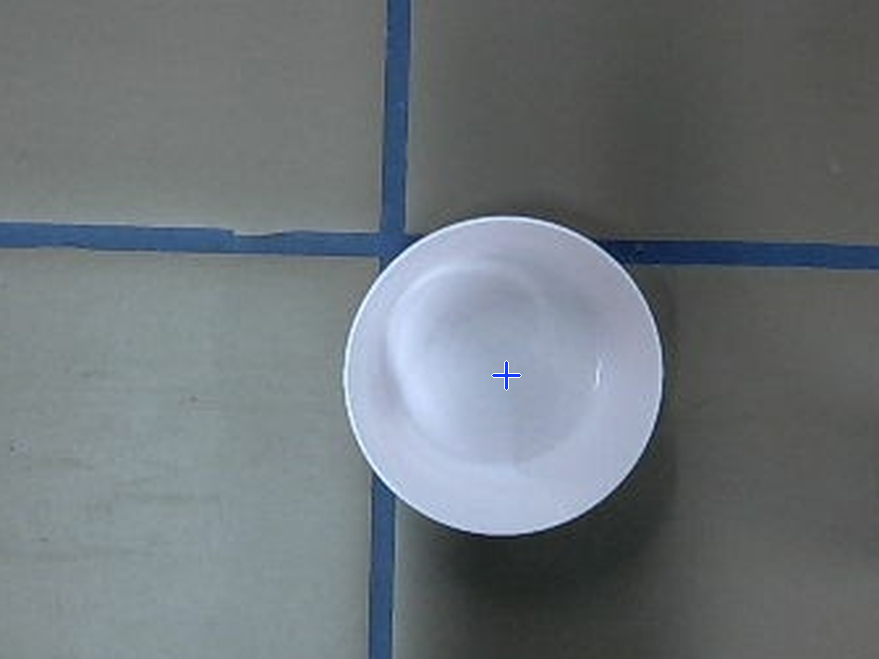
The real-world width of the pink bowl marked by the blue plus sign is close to 12.4 cm.
